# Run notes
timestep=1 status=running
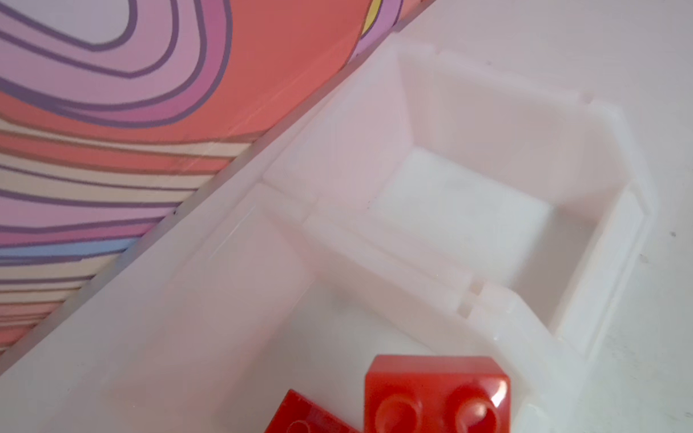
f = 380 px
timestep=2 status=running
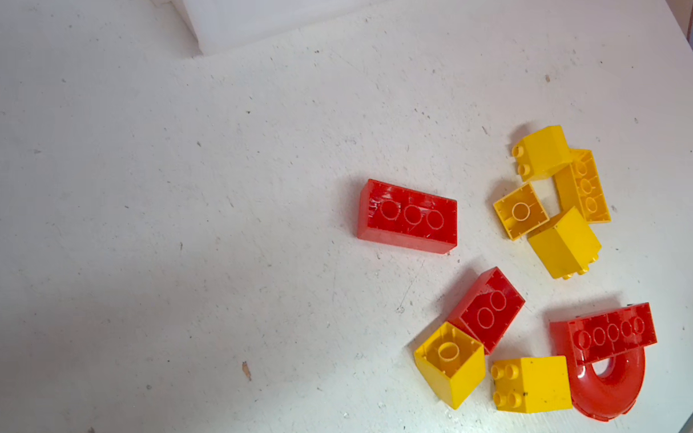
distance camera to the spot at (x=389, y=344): 9.3 in
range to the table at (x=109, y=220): 8.9 in
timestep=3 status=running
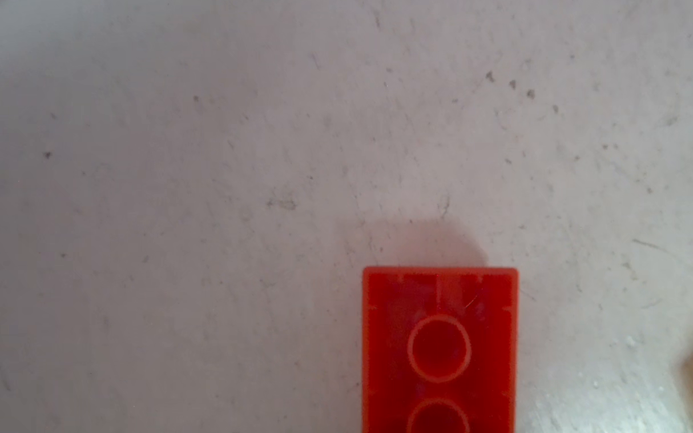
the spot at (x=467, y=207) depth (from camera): 3.8 in
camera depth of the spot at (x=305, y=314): 4.1 in
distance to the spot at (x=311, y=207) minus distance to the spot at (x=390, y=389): 1.1 in
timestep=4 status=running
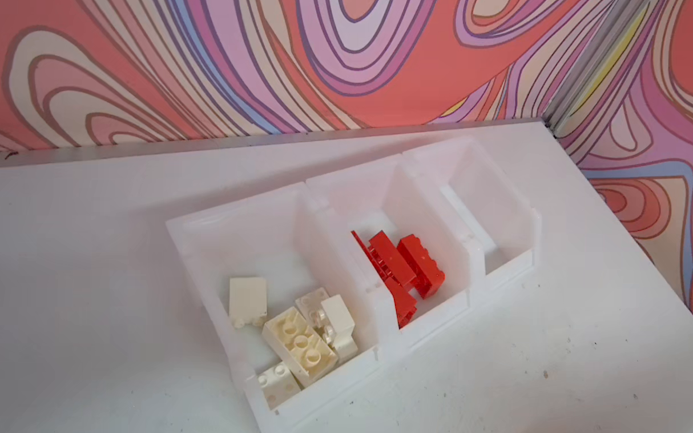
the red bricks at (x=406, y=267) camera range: 15.9 in
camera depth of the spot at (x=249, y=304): 14.8 in
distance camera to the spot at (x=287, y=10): 18.5 in
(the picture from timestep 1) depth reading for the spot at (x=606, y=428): 6.6 in
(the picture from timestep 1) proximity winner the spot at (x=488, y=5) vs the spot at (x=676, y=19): the spot at (x=676, y=19)
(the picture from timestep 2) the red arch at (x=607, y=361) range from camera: 10.6 in
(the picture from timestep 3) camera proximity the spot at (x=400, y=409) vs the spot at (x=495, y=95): the spot at (x=400, y=409)
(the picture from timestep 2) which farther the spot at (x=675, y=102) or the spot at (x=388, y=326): the spot at (x=675, y=102)
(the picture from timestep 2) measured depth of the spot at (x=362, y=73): 11.9 in
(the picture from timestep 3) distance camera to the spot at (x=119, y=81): 4.8 in
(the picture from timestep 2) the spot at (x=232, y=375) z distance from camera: 8.3 in
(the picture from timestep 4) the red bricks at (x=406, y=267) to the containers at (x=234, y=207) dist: 6.8 in
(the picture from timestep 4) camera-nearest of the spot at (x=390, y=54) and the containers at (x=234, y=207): the containers at (x=234, y=207)
